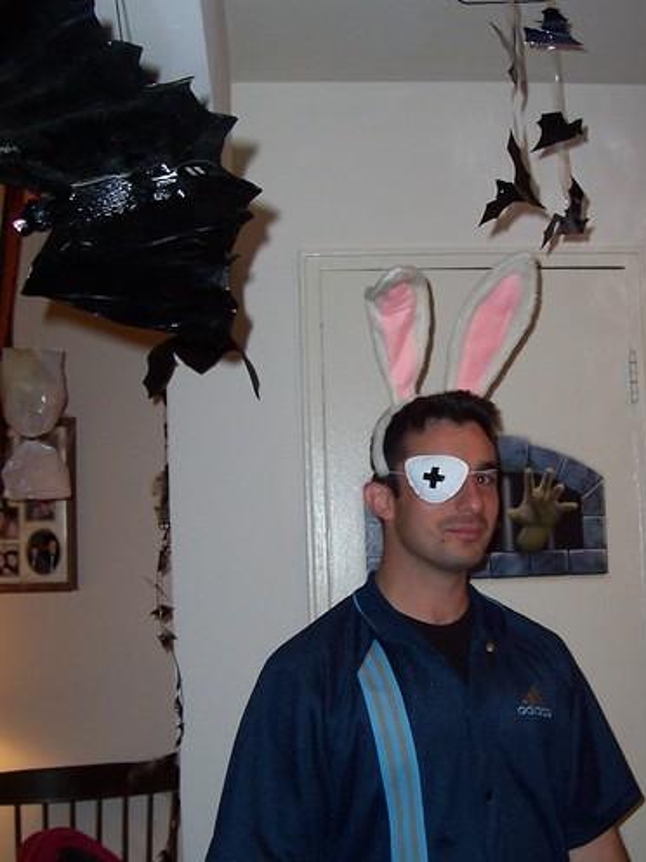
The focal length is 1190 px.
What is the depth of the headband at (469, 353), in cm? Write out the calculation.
Edges: (386, 272), (386, 473)
Physical span ~ 28.4 cm
Apparent span = 473 - 272 = 201 px
Distance = focal length * physical span / apparent span = 1190 * 28.4 / 201 = 168.1 cm
